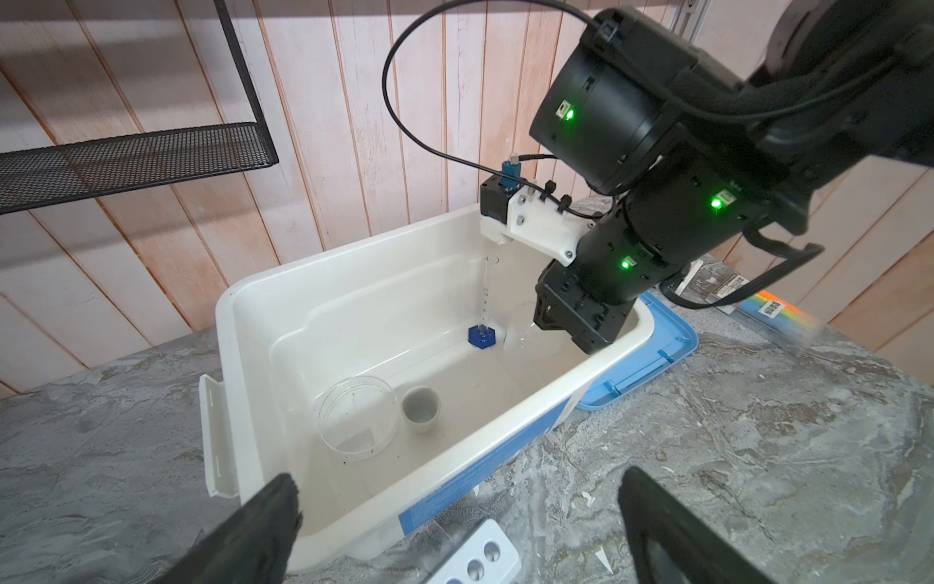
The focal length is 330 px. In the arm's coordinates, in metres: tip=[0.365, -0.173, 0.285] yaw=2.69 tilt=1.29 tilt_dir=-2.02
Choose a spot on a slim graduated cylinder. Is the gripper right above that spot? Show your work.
Slim graduated cylinder: pixel (483, 334)
Going straight down, the gripper lands: below the picture
Gap right in the picture: about 0.044 m
Gap up in the picture: about 0.283 m
Picture right, in the arm's axes = (cos(yaw), sin(yaw)) = (cos(2.69), sin(2.69)) = (-0.900, 0.436)
Picture up, in the arm's axes = (-sin(yaw), cos(yaw)) = (-0.436, -0.900)
Move = gap right * picture right + gap up * picture up = 0.044 * (-0.900, 0.436) + 0.283 * (-0.436, -0.900) = (-0.163, -0.236) m
New position = tip + move = (0.365, -0.173) + (-0.163, -0.236) = (0.202, -0.409) m
Distance to move = sqrt((-0.163)^2 + (-0.236)^2) = 0.287 m
Lined up (within 0.02 m)? 0.287 >= 0.02, so no
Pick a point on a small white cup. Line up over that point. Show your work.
Small white cup: pixel (420, 409)
Going straight down, the gripper lands: below the picture
Gap right in the picture: about -0.038 m
Gap up in the picture: about 0.164 m
Picture right, in the arm's axes = (cos(yaw), sin(yaw)) = (cos(2.69), sin(2.69)) = (-0.900, 0.436)
Picture up, in the arm's axes = (-sin(yaw), cos(yaw)) = (-0.436, -0.900)
Move = gap right * picture right + gap up * picture up = -0.038 * (-0.900, 0.436) + 0.164 * (-0.436, -0.900) = (-0.037, -0.164) m
New position = tip + move = (0.365, -0.173) + (-0.037, -0.164) = (0.328, -0.337) m
Distance to move = sqrt((-0.037)^2 + (-0.164)^2) = 0.168 m
Lined up already (within 0.02 m)? 0.168 >= 0.02, so no
